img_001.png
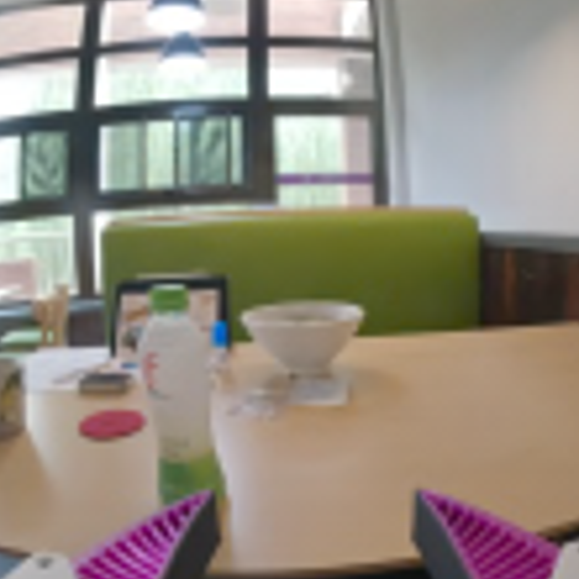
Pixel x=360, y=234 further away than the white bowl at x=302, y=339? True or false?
true
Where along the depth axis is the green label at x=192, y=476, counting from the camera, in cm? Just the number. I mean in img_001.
36
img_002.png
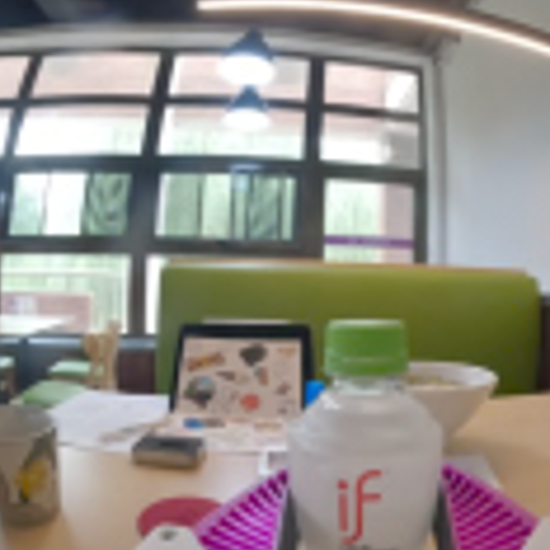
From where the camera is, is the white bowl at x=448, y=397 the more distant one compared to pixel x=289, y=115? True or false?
false
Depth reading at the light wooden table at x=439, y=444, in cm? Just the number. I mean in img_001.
46
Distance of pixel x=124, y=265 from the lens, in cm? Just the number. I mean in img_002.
315
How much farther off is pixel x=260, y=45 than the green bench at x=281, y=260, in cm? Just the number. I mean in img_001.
168
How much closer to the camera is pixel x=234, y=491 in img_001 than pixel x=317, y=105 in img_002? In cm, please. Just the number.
285
